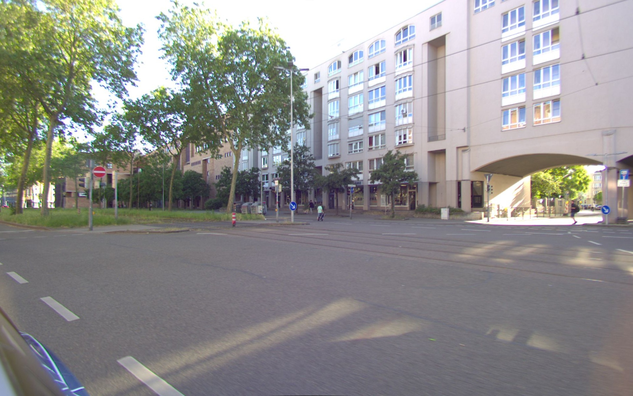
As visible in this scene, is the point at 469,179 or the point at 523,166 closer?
the point at 469,179

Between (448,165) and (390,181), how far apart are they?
583 cm

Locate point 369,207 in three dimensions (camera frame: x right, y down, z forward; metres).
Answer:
(6.83, 1.20, 39.14)

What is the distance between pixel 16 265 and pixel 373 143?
114 ft

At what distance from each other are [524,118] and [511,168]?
7582mm

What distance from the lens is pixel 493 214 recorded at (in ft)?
103

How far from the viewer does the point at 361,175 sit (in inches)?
1580

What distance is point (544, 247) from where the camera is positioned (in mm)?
10392

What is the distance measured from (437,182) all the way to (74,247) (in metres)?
31.5

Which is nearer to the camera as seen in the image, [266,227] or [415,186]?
[266,227]

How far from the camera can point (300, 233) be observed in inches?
605

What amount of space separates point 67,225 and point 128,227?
3.66 meters

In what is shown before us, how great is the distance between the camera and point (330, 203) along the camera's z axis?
48114mm

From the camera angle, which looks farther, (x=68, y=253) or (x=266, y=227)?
(x=266, y=227)

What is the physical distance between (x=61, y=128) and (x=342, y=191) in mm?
26260

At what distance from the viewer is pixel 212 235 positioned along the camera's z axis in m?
14.2

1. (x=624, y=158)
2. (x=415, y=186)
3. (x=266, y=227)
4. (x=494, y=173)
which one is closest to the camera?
(x=266, y=227)

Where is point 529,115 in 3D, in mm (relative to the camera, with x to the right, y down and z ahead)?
(17494, -6367, 26339)

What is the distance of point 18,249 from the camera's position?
10534 mm

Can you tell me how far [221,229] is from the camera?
17.4m

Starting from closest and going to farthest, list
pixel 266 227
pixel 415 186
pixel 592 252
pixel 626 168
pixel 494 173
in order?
pixel 592 252 < pixel 266 227 < pixel 626 168 < pixel 494 173 < pixel 415 186

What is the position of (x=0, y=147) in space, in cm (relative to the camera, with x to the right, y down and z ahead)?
(-3696, -575, 3910)

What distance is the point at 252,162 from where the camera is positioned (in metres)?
61.9
